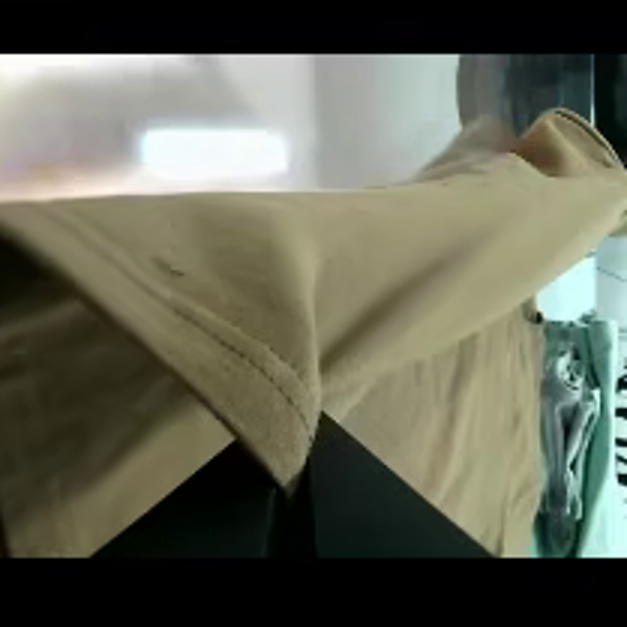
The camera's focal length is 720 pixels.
Prompt: I want the one farther from the camera, the spot at pixel <103, 136> or the spot at pixel <226, 136>.
Response: the spot at pixel <226, 136>

Prompt: Which would the camera see as farther away: the spot at pixel <601, 424> or the spot at pixel <79, 139>?
Response: the spot at pixel <601, 424>

Prompt: What's the camera depth reading for the spot at pixel <343, 160>?
Response: 34.5 cm

